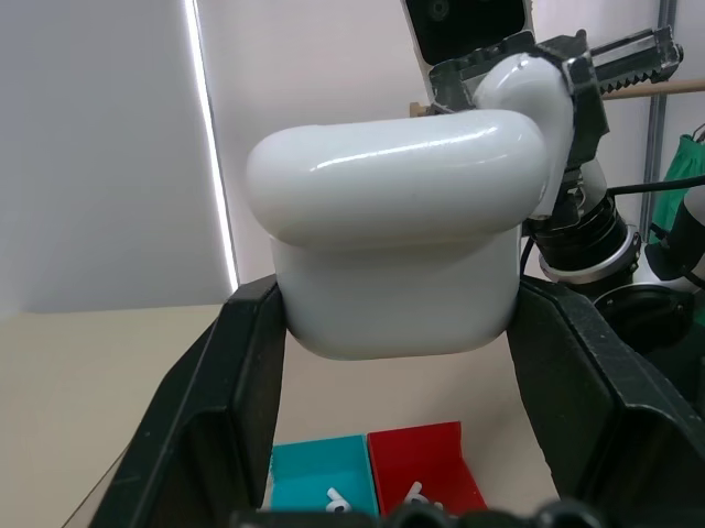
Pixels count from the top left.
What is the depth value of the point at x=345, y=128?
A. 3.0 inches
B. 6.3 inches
A

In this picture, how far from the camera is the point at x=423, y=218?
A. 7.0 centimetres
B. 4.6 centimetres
A

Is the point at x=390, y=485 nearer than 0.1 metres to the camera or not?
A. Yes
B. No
B

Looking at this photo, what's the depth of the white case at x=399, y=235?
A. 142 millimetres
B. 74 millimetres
B

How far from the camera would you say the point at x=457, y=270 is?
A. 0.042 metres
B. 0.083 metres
B

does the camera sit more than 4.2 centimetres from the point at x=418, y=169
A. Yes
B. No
A

